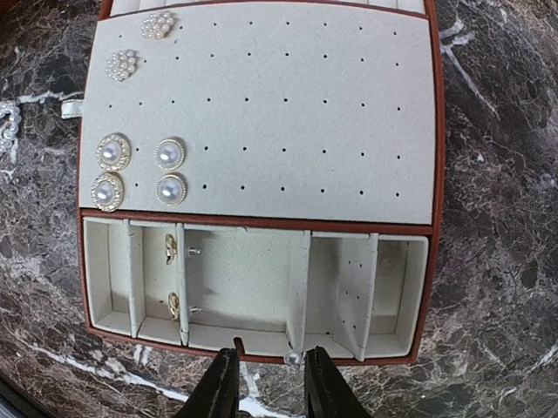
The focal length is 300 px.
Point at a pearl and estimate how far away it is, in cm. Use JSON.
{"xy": [171, 189], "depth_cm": 10.7}
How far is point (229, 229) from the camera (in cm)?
11.2
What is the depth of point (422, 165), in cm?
10.3
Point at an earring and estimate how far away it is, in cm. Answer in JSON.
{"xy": [113, 150], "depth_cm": 10.7}
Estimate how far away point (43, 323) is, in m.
0.148
